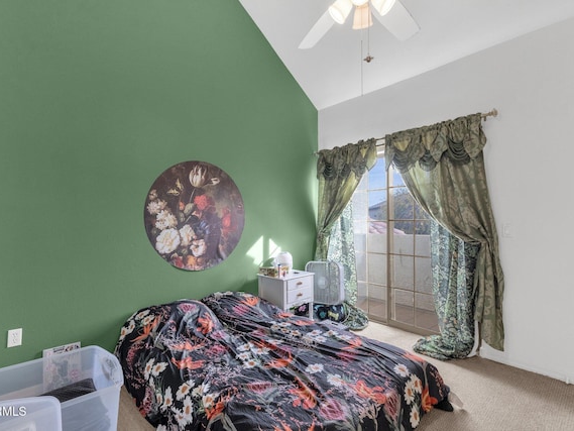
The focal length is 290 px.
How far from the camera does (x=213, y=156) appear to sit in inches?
117

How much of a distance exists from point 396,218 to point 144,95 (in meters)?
2.88

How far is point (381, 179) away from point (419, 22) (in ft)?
5.16

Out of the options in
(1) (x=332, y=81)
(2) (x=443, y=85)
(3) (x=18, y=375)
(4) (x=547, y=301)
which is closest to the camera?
(3) (x=18, y=375)

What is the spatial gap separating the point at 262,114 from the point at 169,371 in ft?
9.02

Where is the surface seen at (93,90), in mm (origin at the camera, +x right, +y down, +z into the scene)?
(-1527, -985, 2261)

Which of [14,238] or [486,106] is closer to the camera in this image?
[14,238]

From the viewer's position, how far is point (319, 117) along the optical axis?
13.6 feet

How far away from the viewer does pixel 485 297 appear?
8.72ft

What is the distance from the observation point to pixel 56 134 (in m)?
2.09

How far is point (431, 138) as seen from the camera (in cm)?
295

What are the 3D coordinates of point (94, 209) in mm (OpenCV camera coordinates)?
(-1512, -48, 2250)

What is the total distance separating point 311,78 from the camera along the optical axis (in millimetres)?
3752

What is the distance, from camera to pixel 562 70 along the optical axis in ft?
7.85

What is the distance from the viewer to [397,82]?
3.34m

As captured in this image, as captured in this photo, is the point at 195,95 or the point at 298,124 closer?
the point at 195,95

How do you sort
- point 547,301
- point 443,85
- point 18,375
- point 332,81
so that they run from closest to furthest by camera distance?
point 18,375
point 547,301
point 443,85
point 332,81

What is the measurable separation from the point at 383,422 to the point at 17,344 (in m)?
2.35

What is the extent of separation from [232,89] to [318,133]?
144cm

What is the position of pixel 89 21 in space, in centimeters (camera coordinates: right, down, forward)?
(-156, -152, 225)

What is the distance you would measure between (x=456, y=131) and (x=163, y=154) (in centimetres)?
272

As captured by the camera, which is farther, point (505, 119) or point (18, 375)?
point (505, 119)

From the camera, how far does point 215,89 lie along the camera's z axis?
3.01 meters
